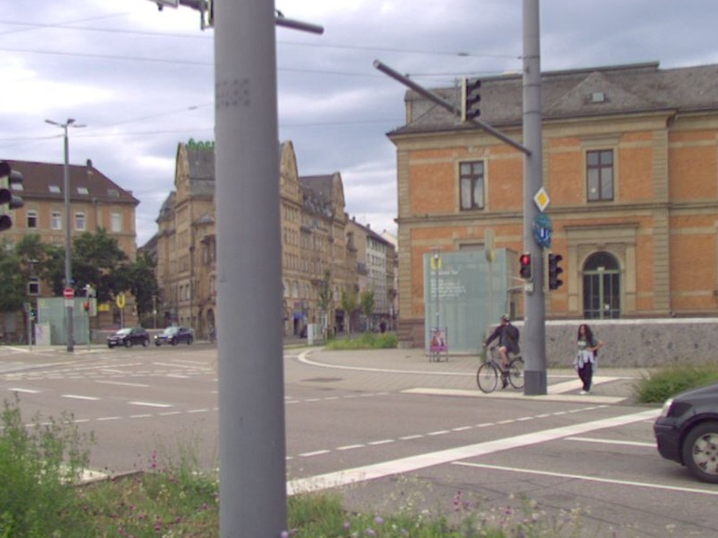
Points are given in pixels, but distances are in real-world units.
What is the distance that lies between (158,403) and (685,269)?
31.1 meters

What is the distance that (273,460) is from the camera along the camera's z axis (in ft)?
30.8

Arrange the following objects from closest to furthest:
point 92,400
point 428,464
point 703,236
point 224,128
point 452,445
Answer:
point 224,128
point 428,464
point 452,445
point 92,400
point 703,236

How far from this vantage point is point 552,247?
43.3 m

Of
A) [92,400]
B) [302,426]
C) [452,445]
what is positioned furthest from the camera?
[92,400]

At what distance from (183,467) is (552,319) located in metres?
35.8

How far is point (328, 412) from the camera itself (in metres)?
16.2

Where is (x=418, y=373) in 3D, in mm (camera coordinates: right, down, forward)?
(1875, 3241, 27859)

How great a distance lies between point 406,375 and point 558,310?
1789 centimetres

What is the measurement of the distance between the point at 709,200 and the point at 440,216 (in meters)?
12.6

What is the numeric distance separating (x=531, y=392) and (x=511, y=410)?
11.7 feet

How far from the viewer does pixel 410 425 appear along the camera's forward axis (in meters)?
13.4

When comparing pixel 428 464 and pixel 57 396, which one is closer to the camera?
pixel 428 464

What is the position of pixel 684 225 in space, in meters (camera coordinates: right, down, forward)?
(15.39, -1.94, 42.80)

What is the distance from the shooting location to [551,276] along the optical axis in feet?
142

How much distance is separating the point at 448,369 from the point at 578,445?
18670 millimetres

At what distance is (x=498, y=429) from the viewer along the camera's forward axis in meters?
12.7

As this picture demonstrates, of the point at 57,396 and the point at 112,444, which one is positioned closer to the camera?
the point at 112,444

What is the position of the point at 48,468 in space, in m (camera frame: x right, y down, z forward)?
(-3.17, 1.98, 8.70)

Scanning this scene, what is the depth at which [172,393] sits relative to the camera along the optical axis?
22536mm

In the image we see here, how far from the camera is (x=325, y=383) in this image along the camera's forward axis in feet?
85.8

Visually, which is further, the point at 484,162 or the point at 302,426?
the point at 484,162

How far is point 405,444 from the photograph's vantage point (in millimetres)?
11067
